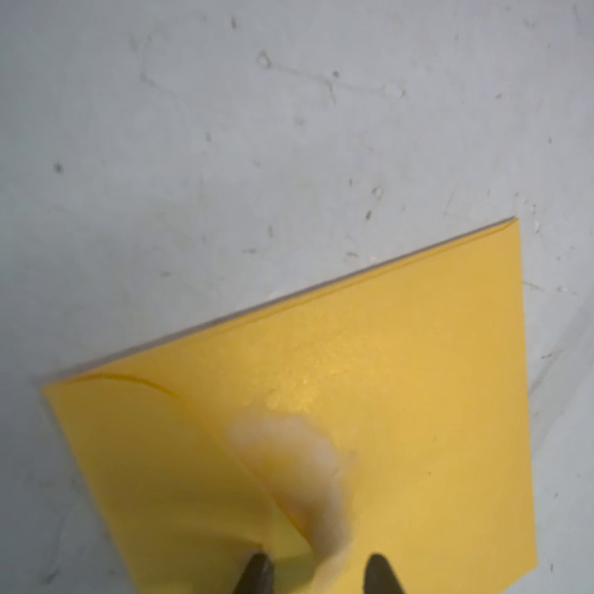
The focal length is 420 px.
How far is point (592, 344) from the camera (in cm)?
13.2
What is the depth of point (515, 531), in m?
0.14
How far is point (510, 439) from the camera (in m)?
0.12
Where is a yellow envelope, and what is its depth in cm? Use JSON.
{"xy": [317, 433], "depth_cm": 9.5}
